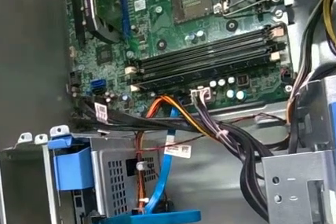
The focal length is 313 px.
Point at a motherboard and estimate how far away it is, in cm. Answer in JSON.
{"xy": [197, 9], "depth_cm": 32.6}
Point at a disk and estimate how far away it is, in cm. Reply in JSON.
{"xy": [72, 170], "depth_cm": 22.9}
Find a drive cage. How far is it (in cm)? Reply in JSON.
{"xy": [119, 183], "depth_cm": 26.6}
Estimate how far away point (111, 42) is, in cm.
33.7
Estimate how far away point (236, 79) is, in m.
0.31
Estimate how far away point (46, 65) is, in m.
0.34
